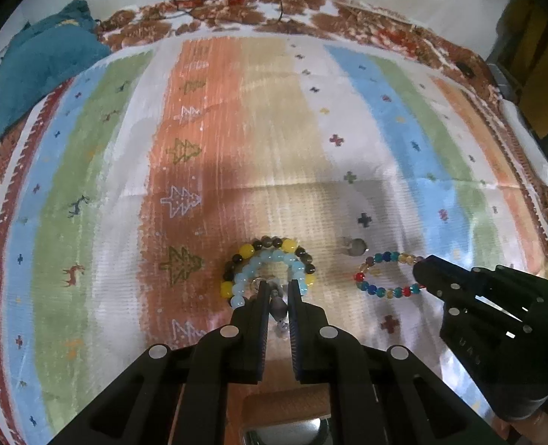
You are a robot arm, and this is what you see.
the spot at (x=218, y=303) distance from the spot at (x=463, y=333) (millimetres) = 181
the spot at (x=218, y=303) camera distance (millimetres) = 187
distance from camera to the spot at (x=221, y=339) (millimetres) = 71
the spot at (x=214, y=263) depth value (millimetres) = 202
front-most of the spot at (x=343, y=280), the spot at (x=290, y=382) = spot at (x=290, y=382)
the spot at (x=117, y=110) behind the spot at (x=463, y=333) (depth) (millimetres) = 195
